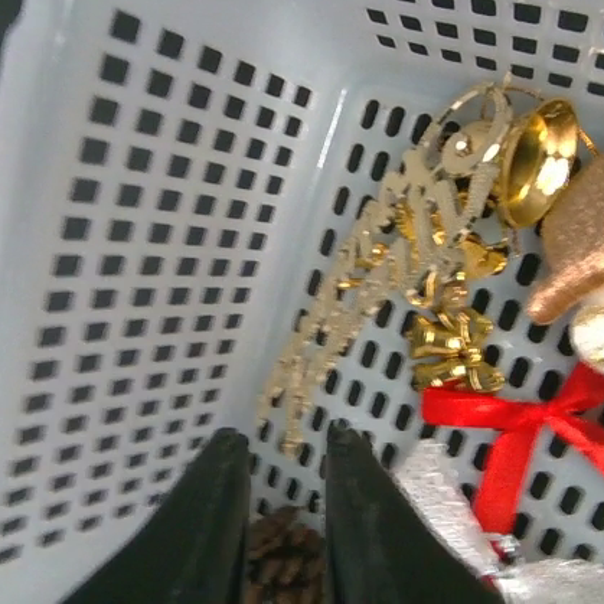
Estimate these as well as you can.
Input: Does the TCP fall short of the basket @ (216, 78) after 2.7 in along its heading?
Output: Yes.
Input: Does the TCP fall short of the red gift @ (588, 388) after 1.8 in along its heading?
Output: Yes.
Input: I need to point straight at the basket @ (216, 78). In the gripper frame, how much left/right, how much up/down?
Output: Left by 0.9 in and up by 1.9 in.
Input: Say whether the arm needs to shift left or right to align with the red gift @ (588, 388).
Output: Right.
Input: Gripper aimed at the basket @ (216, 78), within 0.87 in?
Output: No.
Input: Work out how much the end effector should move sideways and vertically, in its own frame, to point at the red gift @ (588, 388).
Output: Right by 3.4 in and down by 1.3 in.
